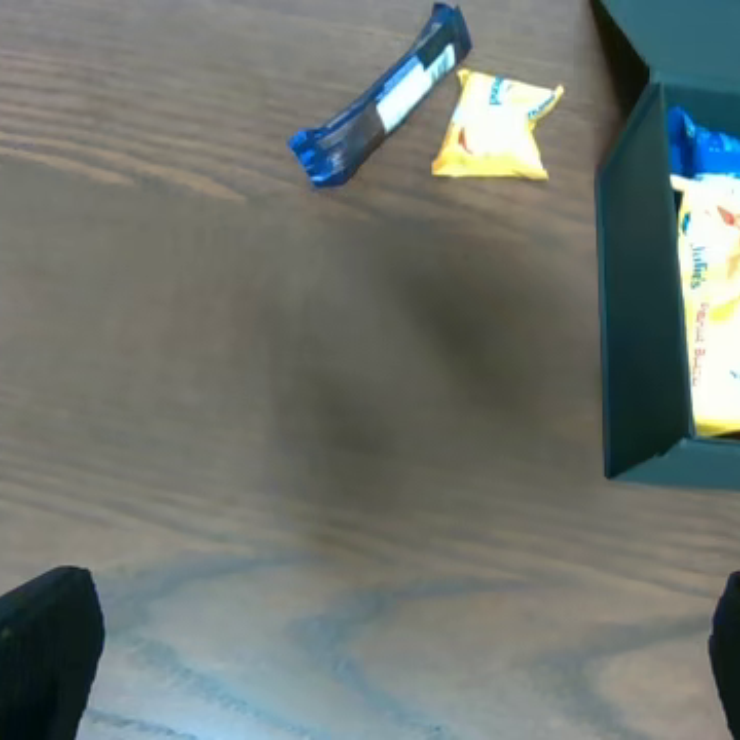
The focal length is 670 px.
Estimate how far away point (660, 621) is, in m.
0.309
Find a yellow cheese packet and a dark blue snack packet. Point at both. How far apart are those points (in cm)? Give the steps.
Yellow cheese packet: at (490, 151), depth ~ 36.5 cm
Dark blue snack packet: at (329, 146), depth ~ 35.5 cm
Gap across the image ~ 8.7 cm
Depth gap = 36.5 - 35.5 = 1.0 cm
Straight-line distance = sqrt(gap across the image**2 + depth gap**2) = sqrt(8.7**2 + 1.0**2) = 8.8 cm
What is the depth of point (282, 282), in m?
0.352
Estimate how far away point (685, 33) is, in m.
0.371
